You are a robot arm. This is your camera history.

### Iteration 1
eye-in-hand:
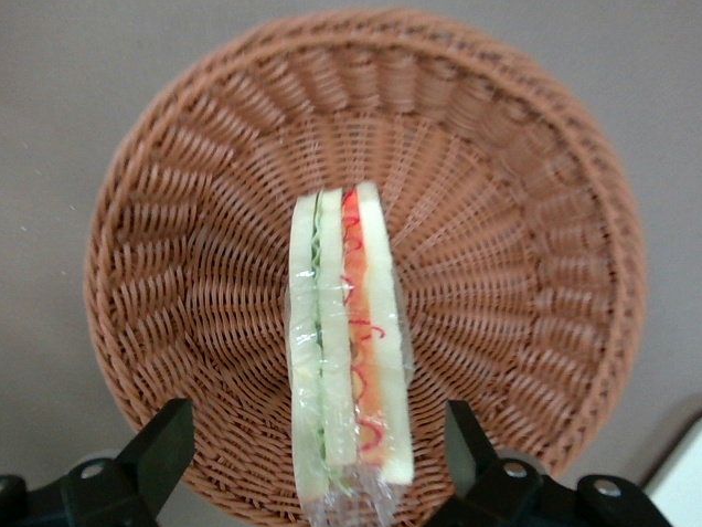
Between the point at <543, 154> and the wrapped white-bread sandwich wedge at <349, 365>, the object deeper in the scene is the point at <543, 154>.
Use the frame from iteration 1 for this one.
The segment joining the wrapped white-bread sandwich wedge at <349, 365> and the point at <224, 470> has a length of 13.9 centimetres.

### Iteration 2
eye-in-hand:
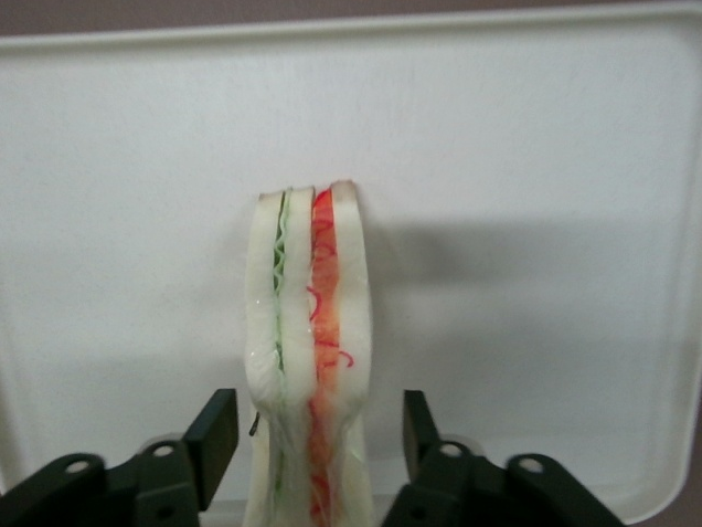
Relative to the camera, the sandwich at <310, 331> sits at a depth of 15.7 centimetres.
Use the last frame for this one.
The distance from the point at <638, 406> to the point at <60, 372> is 31.4 centimetres.
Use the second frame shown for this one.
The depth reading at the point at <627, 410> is 23.1 centimetres.
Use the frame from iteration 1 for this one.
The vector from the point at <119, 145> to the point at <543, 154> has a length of 24.7 centimetres.
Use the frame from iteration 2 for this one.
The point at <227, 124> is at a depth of 19.9 centimetres.
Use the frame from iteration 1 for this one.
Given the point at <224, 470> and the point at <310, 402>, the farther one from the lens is the point at <224, 470>.
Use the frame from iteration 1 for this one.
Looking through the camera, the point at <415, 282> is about 26.2 centimetres away.
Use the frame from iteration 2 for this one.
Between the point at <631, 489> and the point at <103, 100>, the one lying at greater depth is the point at <631, 489>.
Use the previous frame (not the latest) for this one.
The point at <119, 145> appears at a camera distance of 26.5 centimetres.
